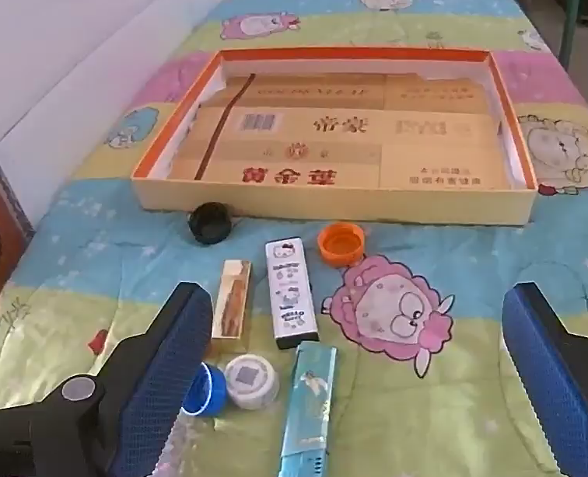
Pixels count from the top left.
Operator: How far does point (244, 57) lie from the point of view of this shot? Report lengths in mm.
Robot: 504 mm
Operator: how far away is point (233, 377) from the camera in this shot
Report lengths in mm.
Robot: 256 mm
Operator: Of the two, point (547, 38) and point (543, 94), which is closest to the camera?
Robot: point (543, 94)
